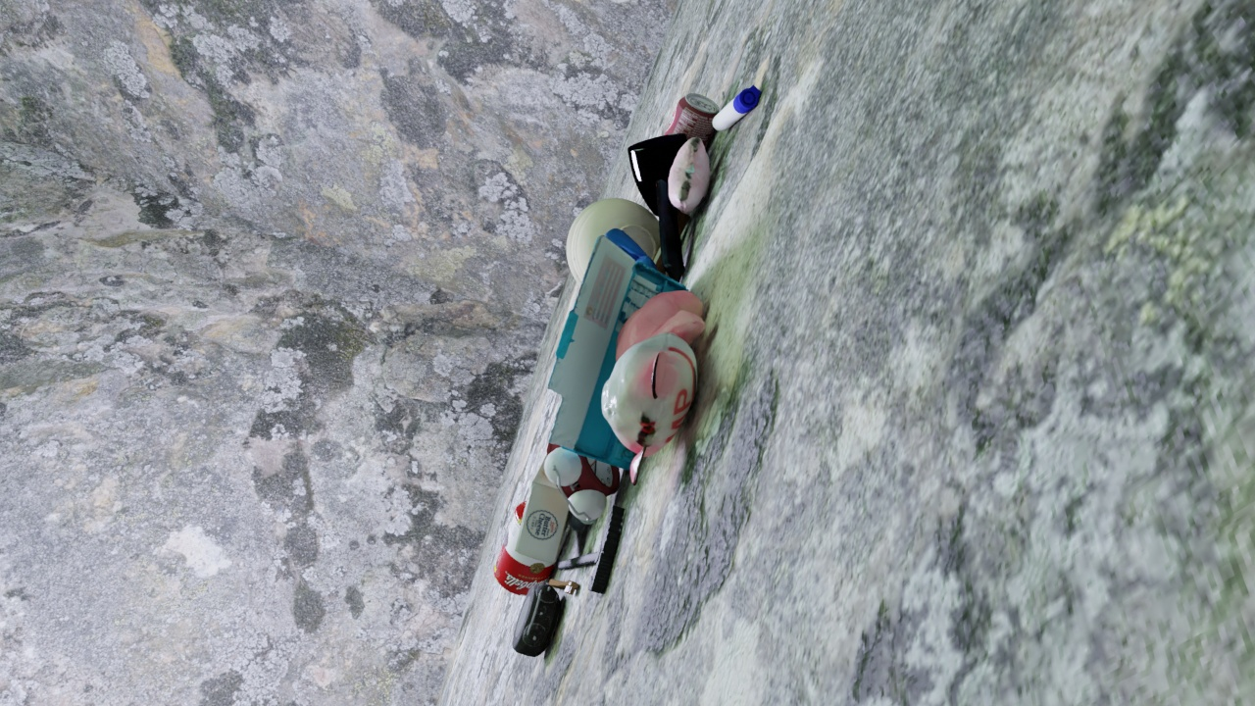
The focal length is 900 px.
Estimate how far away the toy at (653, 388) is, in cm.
88.6
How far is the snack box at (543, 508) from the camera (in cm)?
125.8
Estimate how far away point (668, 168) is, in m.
1.201
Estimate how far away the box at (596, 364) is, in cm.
99.8
